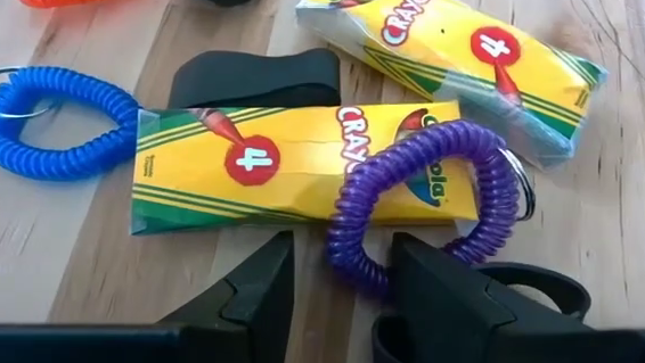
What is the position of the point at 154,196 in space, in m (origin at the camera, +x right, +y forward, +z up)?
(-0.046, 0.099, -0.004)

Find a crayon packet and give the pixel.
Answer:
[284,164]

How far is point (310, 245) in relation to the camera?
4.45 inches

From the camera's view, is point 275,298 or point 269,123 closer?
point 275,298

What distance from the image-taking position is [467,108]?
4.63 inches

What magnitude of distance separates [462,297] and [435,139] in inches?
1.69

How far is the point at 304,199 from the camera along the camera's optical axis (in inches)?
3.90

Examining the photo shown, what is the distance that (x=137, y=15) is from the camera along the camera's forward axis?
143mm

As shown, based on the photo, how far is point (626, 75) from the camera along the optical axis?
0.445 feet

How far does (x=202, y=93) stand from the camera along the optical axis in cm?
11.2

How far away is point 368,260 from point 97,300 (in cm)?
8.1

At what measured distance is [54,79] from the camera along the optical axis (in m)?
0.121

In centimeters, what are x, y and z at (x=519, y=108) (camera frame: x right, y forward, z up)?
(5.7, 10.9, 2.1)

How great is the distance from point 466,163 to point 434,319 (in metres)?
0.046

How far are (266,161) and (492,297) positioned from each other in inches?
2.50

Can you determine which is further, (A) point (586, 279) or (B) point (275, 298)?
(A) point (586, 279)

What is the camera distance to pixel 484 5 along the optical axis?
0.146 m

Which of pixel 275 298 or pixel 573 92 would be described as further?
pixel 573 92
